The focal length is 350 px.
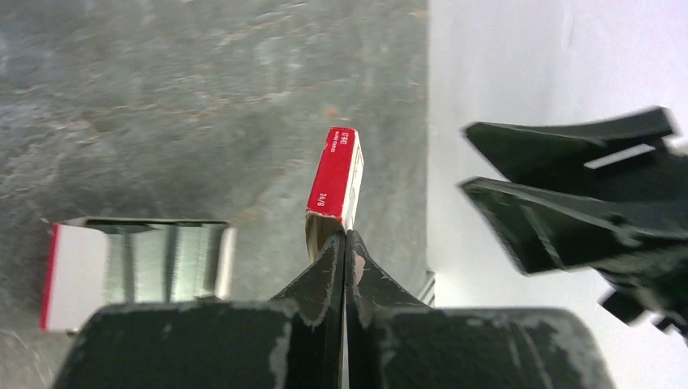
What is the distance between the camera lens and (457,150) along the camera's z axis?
525mm

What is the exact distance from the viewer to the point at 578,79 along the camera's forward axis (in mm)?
436

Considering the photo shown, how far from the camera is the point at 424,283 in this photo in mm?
550

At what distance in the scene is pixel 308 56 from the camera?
24.7cm

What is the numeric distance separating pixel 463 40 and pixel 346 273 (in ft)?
1.583

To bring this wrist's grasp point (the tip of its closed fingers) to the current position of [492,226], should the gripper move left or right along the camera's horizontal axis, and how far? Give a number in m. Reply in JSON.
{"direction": "right", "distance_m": 0.091}

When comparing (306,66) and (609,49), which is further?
(609,49)

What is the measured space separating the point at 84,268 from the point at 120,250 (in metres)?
0.015

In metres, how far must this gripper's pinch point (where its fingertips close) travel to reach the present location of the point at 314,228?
0.014

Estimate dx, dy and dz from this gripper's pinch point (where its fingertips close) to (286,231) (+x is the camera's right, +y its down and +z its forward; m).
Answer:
(-0.041, 0.006, 0.093)

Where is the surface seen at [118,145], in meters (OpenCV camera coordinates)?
(-0.095, -0.020, 0.142)

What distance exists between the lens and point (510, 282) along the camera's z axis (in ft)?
1.767

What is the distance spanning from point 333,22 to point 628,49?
1.206 ft

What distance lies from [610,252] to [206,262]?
22.2 cm

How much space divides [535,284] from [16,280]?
57.0 centimetres

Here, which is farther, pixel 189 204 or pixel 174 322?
pixel 189 204

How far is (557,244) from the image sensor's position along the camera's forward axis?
214mm

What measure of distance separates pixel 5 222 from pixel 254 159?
0.377 ft

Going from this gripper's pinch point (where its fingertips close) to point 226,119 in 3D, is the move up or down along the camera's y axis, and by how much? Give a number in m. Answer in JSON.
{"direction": "up", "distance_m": 0.060}

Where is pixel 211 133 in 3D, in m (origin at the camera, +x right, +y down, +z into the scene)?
(-0.072, -0.032, 0.181)

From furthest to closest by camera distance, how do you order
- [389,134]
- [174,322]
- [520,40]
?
1. [520,40]
2. [389,134]
3. [174,322]

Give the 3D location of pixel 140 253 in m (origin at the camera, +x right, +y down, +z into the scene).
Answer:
(-0.084, 0.023, 0.140)

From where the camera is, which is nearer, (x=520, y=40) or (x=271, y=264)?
(x=271, y=264)

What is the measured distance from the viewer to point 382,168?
375mm

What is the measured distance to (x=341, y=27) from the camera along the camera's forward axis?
0.281 meters

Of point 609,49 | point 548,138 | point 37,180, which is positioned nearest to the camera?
point 37,180

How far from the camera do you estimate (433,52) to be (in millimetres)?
496
